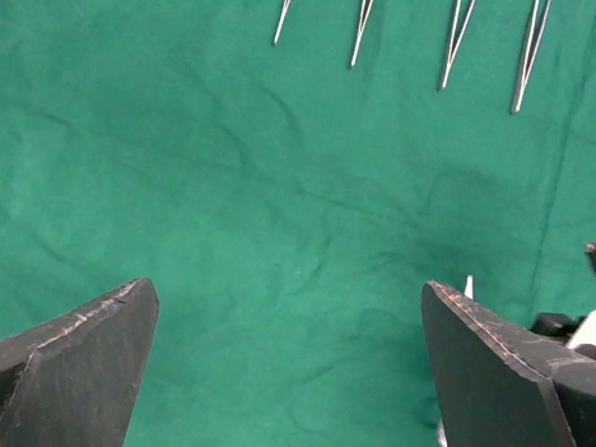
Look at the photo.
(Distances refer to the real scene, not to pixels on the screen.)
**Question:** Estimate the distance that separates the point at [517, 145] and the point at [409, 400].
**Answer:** 23.4 cm

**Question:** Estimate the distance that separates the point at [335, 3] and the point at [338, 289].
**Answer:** 23.5 cm

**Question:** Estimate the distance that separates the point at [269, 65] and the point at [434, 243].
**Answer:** 19.8 cm

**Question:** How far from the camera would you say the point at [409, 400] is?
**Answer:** 40.1 cm

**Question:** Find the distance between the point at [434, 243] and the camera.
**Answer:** 41.3 cm

